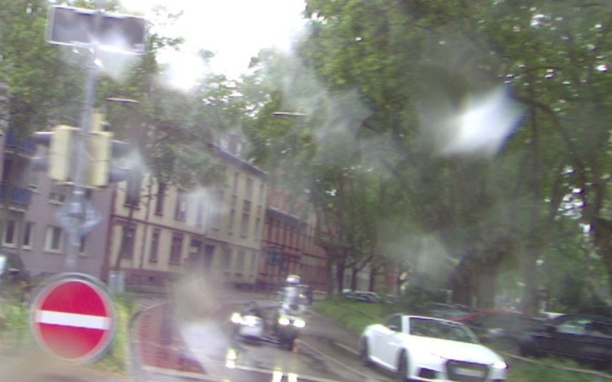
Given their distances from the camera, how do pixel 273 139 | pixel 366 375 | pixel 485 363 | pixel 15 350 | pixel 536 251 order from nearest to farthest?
pixel 15 350, pixel 485 363, pixel 366 375, pixel 536 251, pixel 273 139

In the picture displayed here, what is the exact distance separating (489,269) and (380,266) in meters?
43.3

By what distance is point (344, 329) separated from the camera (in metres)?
32.1

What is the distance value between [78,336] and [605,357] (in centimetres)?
1794

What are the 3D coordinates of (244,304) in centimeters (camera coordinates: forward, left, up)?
(556, 45, -81)

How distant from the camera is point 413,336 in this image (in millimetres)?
15368

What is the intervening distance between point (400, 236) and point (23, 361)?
7691cm

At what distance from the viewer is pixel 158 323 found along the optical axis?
5515mm

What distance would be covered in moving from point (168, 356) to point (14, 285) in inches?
49.9

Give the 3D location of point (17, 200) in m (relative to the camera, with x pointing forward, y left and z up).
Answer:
(36.68, 14.71, -0.35)

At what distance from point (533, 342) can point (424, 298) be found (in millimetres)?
10113

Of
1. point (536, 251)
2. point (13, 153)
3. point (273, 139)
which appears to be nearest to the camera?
point (536, 251)

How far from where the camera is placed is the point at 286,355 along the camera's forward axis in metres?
17.0

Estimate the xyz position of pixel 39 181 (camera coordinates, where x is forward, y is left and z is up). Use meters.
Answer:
(39.57, 14.58, 0.59)

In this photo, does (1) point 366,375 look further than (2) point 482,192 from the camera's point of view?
No

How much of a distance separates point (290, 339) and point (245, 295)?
1314cm

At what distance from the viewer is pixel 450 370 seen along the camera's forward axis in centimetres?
1436

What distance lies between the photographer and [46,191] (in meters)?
40.2

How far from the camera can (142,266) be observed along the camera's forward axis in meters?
5.57

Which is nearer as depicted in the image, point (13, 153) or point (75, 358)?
point (75, 358)

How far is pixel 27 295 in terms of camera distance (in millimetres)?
5329

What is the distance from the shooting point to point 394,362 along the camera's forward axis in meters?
15.6

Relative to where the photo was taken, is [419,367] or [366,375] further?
[366,375]
